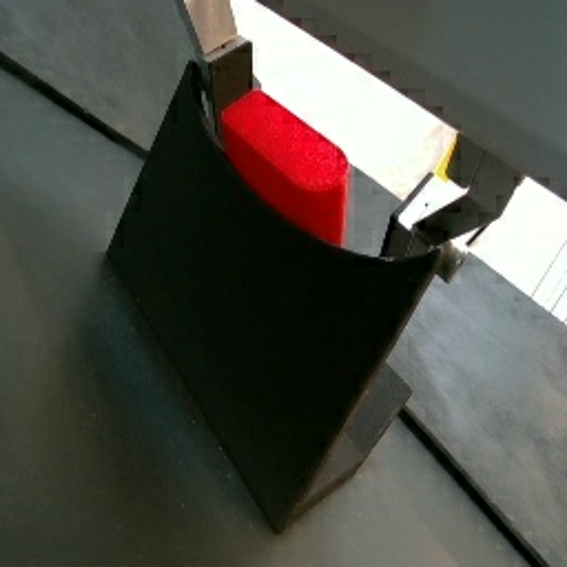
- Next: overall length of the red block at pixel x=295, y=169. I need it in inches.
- ~2.1 in
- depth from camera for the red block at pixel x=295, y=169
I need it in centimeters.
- ~11.1 cm
